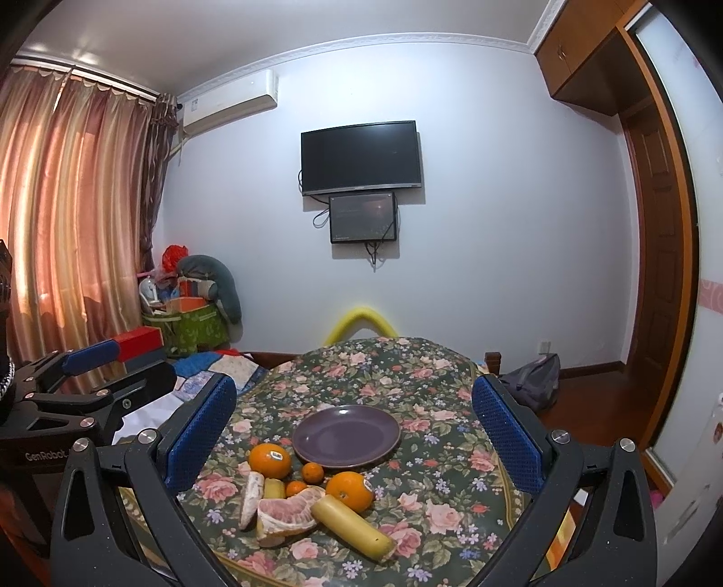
Q1. What's the camera depth reading for the spot at (488, 412)?
A1. Approximately 10 cm

Q2. What's the camera depth reading for the spot at (581, 216)?
A2. Approximately 135 cm

Q3. What's the camera depth reading for the spot at (233, 152)?
A3. Approximately 173 cm

Q4. What's the camera depth reading for the spot at (434, 188)?
A4. Approximately 154 cm

